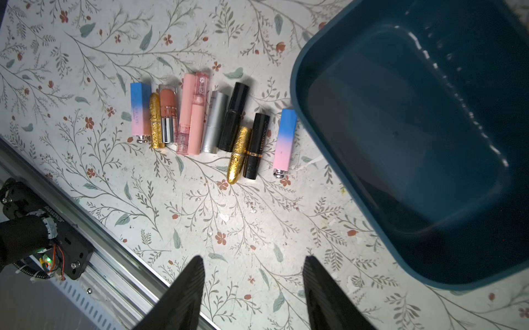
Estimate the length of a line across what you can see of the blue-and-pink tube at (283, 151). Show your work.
Real size ≈ 8.0 cm
Opposite edges: (279, 177), (290, 109)
Size in pixels = sqrt((290 - 279)^2 + (177 - 109)^2) = 69 px
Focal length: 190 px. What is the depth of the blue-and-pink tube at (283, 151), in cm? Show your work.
Distance from the camera = focal length * real size / size in pixels = 190 * 8.0 / 69 = 22.0 cm
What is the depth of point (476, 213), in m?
0.20
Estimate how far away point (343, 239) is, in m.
0.24
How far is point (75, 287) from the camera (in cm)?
33.5
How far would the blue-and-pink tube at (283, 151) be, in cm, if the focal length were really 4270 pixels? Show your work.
Distance from the camera = focal length * real size / size in pixels = 4270 * 8.0 / 69 = 495.1 cm
